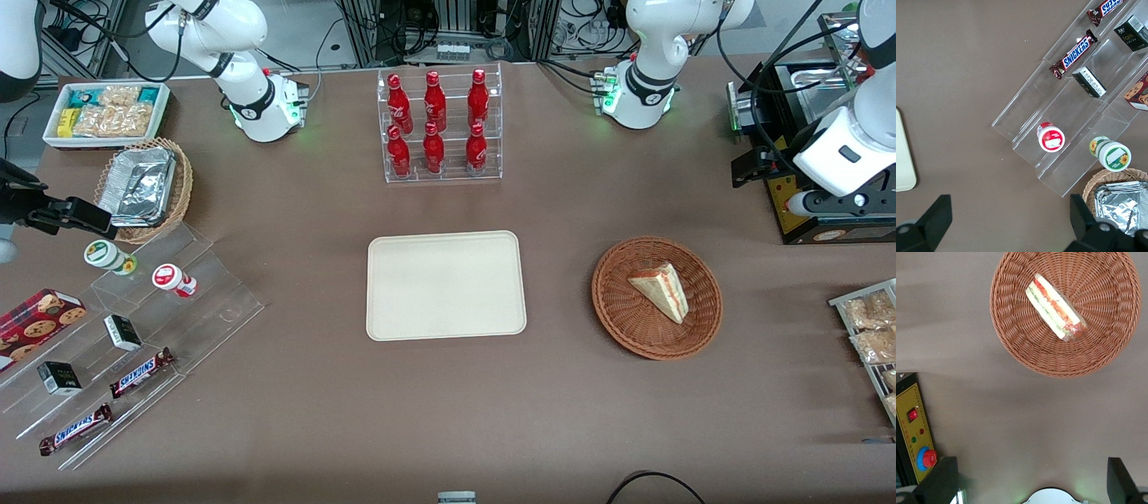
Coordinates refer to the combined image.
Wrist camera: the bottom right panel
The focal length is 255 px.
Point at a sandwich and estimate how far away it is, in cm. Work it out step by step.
Position in the image: (1056, 308)
Endpoints: (1042, 318), (1064, 298)
Apparent size = sqrt((1064 - 1042)**2 + (318 - 298)**2) = 30 px
Physical size ~ 5.4 cm
Depth = focal length * physical size / apparent size = 255 * 5.4 / 30 = 45.9 cm
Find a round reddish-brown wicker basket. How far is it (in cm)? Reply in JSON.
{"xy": [1103, 343], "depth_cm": 54.4}
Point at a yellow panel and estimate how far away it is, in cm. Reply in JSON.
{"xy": [904, 423], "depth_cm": 55.1}
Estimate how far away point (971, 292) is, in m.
0.54
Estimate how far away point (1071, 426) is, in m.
0.65
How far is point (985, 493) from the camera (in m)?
0.74
